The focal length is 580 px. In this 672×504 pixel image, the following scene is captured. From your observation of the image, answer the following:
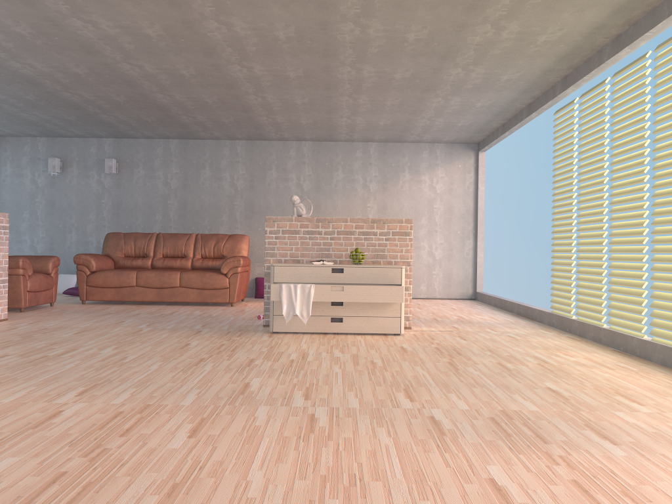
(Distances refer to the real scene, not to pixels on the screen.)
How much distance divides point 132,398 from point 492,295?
635cm

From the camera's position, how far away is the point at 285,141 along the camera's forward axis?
9215mm

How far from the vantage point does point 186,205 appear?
30.2 ft

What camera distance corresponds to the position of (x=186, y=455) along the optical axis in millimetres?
2060

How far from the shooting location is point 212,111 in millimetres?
7343

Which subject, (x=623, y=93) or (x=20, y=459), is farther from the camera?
(x=623, y=93)

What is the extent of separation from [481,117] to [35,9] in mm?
5149

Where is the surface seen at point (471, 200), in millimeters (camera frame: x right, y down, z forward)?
(2143, -815, 9203)

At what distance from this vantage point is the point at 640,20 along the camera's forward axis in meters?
4.26

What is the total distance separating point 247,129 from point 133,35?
11.9ft

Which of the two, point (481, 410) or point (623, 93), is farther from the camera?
point (623, 93)

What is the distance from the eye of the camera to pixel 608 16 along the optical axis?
4234 mm

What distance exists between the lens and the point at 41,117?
25.7ft

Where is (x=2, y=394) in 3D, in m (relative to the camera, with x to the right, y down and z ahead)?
(-1.64, 0.70, 2.86)

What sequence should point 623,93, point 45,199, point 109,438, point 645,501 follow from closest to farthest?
point 645,501
point 109,438
point 623,93
point 45,199

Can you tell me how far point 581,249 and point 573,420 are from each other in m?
3.09

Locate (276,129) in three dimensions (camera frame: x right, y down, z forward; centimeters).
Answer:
(-85, -176, 835)

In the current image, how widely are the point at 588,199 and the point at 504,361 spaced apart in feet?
6.69

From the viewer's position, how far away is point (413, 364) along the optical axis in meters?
3.80

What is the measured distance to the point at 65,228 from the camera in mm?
9224

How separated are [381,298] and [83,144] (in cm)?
652

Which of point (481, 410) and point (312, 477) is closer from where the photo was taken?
point (312, 477)

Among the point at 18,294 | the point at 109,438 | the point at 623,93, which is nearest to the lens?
the point at 109,438
